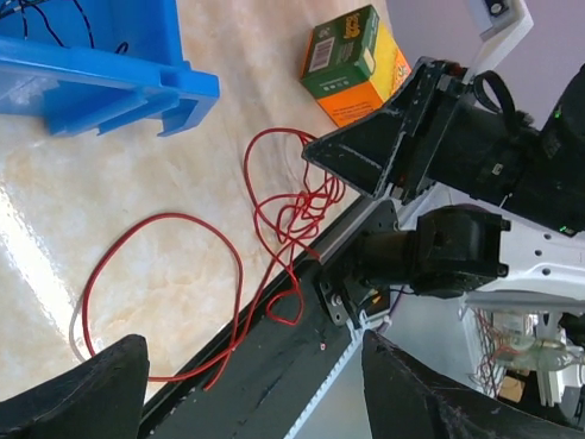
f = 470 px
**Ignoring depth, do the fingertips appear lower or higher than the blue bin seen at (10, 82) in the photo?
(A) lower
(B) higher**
(A)

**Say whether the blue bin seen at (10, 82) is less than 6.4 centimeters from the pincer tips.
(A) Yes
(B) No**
(B)

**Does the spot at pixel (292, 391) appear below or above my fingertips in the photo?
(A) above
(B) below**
(B)

